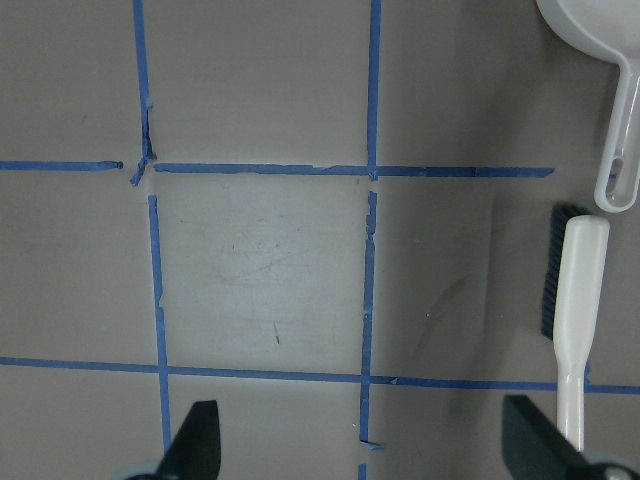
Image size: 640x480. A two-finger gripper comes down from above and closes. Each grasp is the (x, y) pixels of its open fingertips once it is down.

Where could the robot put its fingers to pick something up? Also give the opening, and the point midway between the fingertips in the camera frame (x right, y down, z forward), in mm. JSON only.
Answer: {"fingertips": [[531, 301], [597, 334]], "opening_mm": 77, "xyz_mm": [247, 78, 474]}

